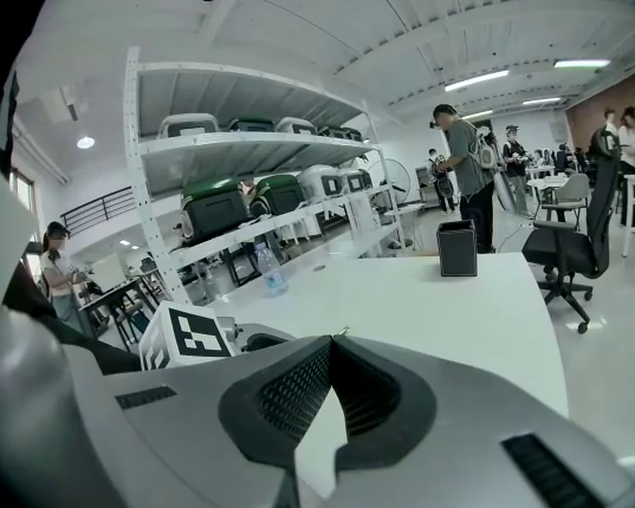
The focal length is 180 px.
Input: Need the farther of the spot at (189, 203) and the spot at (434, 202) from the camera. Answer in a sentence.
Output: The spot at (434, 202) lies farther out.
Input: How far from the camera would you say the spot at (321, 178) is? No need to be exact. Tell me briefly.
Output: Close to 1.11 m.
Input: The spot at (273, 273) vs the spot at (303, 279), which is nearer the lens? Tell me briefly.
Output: Going with the spot at (273, 273).
Input: How far is the spot at (371, 230) from me, looking through this camera? No need to be exact. Tell me briefly.
Output: About 1.73 m.
Input: How far does the camera sit from the spot at (202, 349)? No need to be exact. Tell me briefly.
Output: Somewhere near 0.13 m.
Input: Judging from the image, how far is the spot at (273, 273) from the spot at (434, 202)? No need to be exact. Tell me briefly.
Output: roughly 4.76 m
Input: Please determine how far apart the spot at (202, 349) and the spot at (321, 178) are. No need to be exact. Answer in a sentence.
Output: They're about 1.14 m apart.
